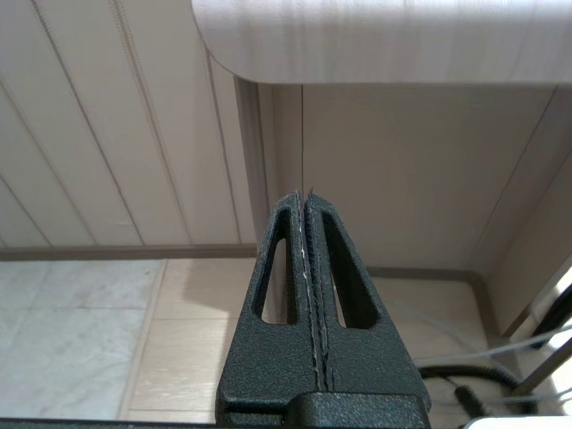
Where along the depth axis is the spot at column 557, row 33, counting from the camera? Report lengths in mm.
193
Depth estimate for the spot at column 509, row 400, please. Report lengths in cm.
70.3
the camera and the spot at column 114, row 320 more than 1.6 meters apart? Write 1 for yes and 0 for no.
0
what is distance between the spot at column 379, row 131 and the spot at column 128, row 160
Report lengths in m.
0.488
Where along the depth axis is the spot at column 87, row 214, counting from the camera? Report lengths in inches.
35.0
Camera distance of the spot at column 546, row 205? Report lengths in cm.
65.0
